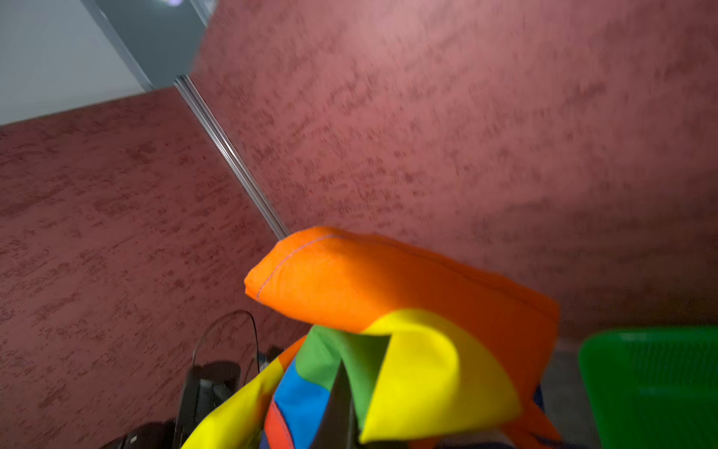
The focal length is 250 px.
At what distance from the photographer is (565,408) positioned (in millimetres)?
449

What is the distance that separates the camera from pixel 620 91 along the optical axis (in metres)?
0.309

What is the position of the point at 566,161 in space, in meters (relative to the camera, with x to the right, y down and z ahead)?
(0.315, -0.080, 0.373)

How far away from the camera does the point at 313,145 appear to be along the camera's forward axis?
0.625 meters

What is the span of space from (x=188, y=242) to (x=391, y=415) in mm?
822

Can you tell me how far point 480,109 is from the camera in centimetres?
39.5

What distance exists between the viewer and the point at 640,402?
402mm

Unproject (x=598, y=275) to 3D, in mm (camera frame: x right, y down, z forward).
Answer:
(422, 93, 435)

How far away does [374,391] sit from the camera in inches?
2.70

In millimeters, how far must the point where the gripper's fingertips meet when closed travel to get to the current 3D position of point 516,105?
418

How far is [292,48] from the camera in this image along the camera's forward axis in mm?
512

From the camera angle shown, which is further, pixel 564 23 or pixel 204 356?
pixel 204 356

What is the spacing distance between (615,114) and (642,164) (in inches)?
3.00

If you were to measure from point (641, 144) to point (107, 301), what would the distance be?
102.3 centimetres

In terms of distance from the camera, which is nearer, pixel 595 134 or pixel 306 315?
pixel 306 315

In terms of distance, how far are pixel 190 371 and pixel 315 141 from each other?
0.477 m

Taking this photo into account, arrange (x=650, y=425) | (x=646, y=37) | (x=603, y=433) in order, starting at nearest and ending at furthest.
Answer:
(x=646, y=37) < (x=603, y=433) < (x=650, y=425)

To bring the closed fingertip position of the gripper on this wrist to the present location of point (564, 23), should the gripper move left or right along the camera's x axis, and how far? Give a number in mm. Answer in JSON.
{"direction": "right", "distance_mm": 256}

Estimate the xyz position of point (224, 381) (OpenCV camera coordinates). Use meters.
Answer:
(-0.179, 0.210, 0.345)

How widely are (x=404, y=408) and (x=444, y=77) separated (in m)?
0.439

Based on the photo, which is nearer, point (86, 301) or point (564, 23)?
point (564, 23)

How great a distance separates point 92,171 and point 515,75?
89.9 cm

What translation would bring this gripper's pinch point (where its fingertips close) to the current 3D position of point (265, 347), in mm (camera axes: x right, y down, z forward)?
(-291, 347, 735)

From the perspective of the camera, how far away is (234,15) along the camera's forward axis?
1.793 ft

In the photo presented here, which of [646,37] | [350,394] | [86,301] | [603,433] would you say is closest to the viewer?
[350,394]

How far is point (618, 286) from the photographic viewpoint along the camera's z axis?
1.400 feet

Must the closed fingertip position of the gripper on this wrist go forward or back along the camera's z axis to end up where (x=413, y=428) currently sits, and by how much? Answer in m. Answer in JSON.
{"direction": "back", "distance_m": 0.034}
